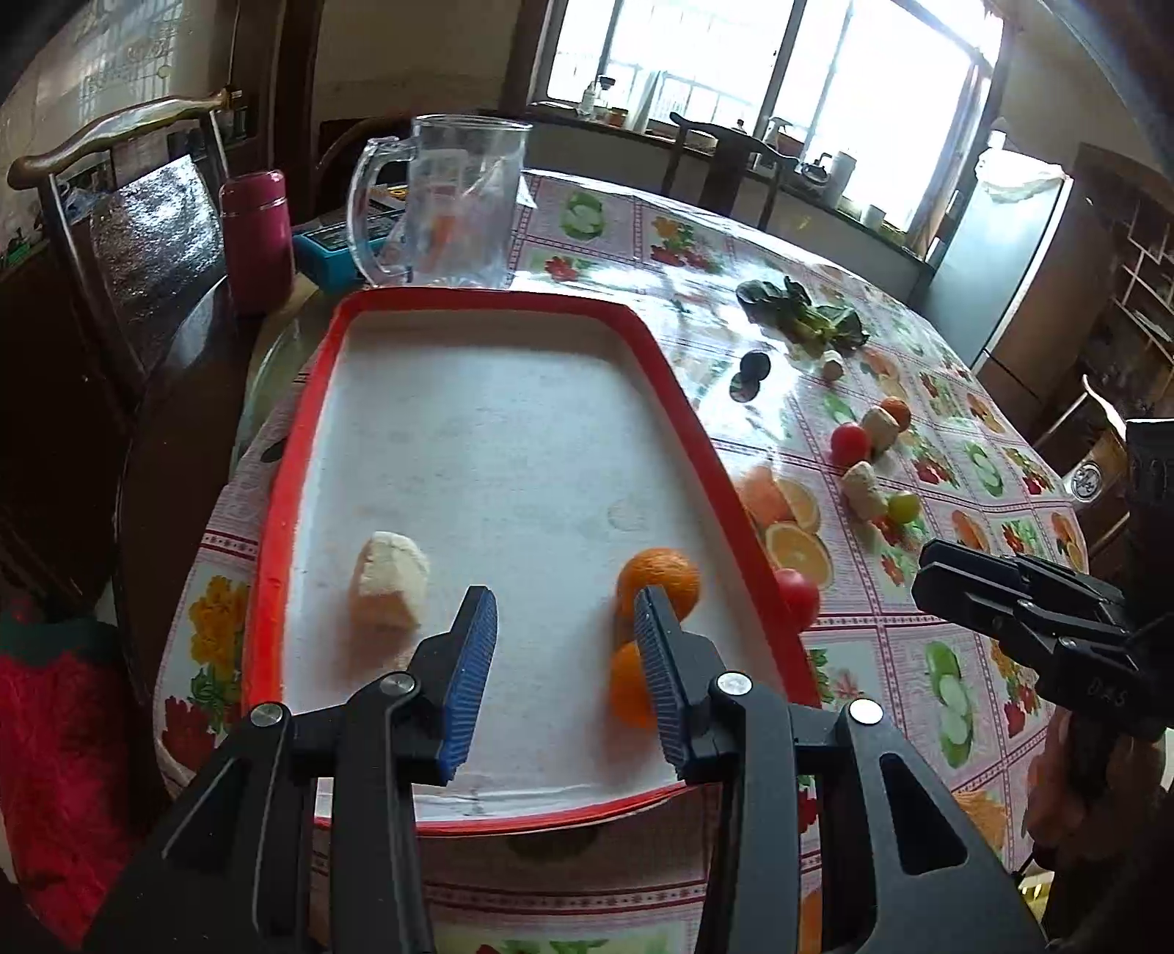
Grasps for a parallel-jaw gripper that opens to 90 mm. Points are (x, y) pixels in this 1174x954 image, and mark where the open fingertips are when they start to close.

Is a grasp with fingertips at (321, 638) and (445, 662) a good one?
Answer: No

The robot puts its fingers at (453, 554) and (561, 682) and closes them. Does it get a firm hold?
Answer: No

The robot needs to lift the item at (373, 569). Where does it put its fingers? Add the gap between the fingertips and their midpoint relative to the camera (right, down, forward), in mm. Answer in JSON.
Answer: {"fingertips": [[334, 584], [452, 600]], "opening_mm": 49, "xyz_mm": [-68, 44, 166]}

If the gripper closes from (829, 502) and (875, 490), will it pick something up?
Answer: Yes

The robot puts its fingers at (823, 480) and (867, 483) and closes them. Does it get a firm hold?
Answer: Yes

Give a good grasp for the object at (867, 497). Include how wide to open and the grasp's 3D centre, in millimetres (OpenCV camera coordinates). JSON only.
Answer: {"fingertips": [[841, 472], [875, 532]], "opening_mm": 53, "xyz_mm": [203, 13, 265]}

